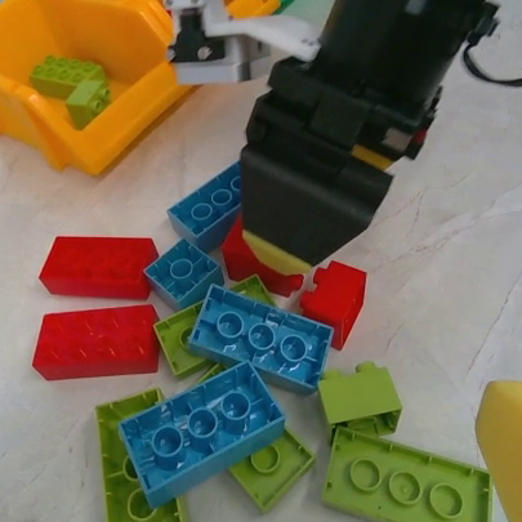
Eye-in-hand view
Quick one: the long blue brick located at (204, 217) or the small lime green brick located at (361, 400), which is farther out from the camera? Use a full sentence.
Of the small lime green brick located at (361, 400) and the long blue brick located at (204, 217), the camera is farther from the long blue brick.

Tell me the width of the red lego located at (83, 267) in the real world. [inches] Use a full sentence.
The real width of the red lego located at (83, 267) is roughly 1.4 inches.

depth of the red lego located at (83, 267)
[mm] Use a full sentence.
The camera sees the red lego located at (83, 267) at a depth of 297 millimetres.

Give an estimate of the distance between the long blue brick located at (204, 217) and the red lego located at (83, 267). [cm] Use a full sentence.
From the long blue brick located at (204, 217) to the red lego located at (83, 267) it is 7.7 centimetres.

